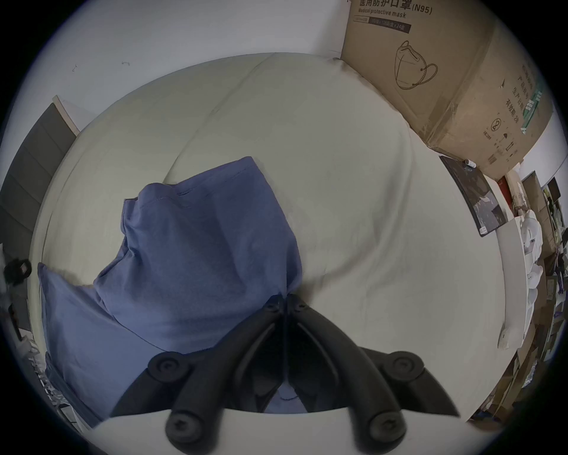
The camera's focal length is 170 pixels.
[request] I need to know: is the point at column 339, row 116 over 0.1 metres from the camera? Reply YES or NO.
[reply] YES
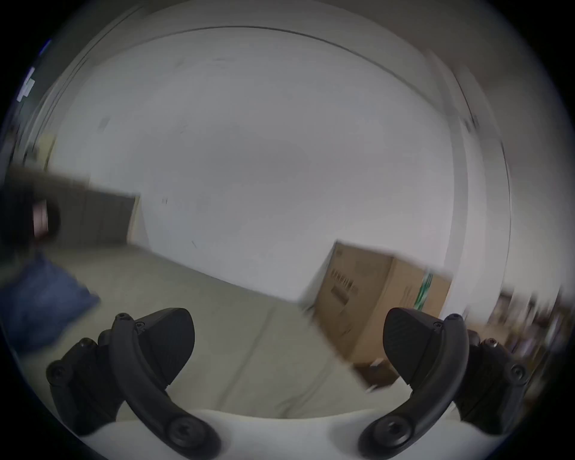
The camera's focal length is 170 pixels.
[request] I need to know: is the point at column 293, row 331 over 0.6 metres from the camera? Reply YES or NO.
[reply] YES
